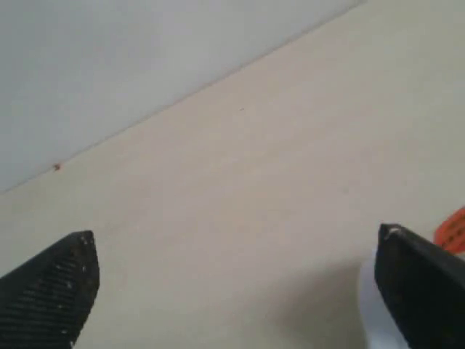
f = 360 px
Question: How far sideways must you move the gripper to be aligned with the neck tag seen at <454, 227>, in cm? Digits only. Count left as positive.
Answer: -11.8

Question: Ignoring left-right and up-down, how far ahead of the fingers along the gripper's pointing direction is the neck tag seen at <454, 227>, in cm? Digits only.
Answer: 6.7

